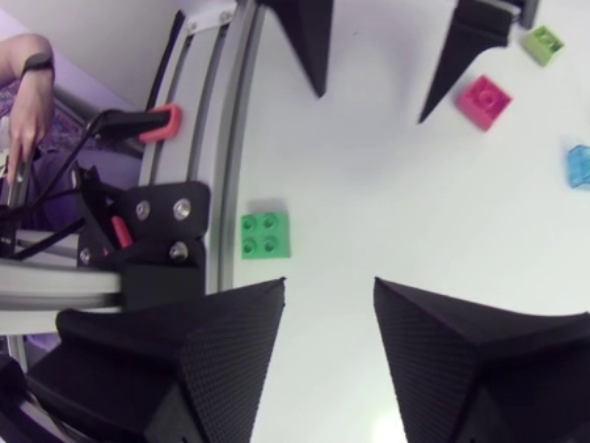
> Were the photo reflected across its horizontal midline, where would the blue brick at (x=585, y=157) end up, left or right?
right
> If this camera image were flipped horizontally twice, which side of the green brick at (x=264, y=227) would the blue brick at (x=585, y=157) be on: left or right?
right
